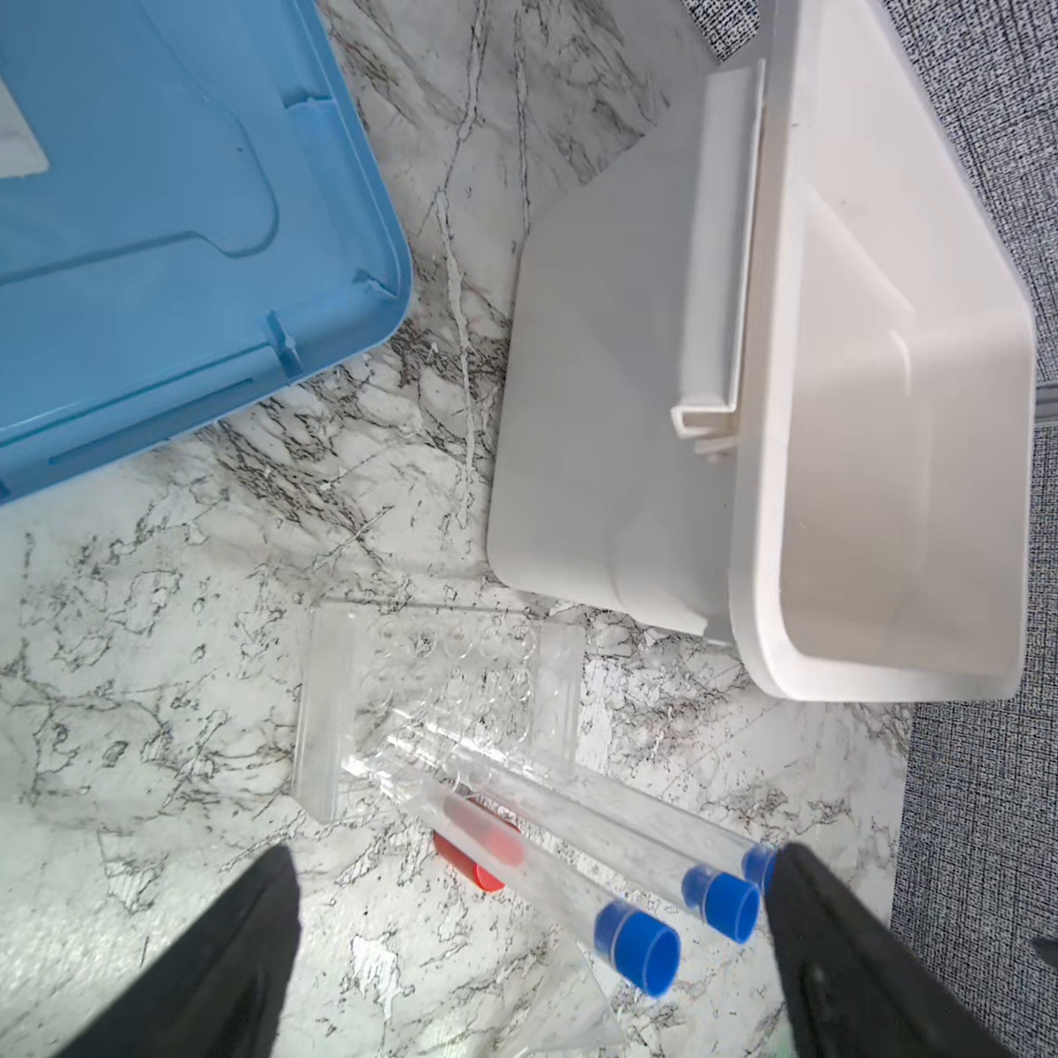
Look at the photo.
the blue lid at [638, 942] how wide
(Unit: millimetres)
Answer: 16
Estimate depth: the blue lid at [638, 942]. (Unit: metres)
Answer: 0.151
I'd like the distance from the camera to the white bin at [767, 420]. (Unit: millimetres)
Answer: 166
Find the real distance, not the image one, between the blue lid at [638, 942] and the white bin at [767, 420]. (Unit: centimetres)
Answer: 13.4
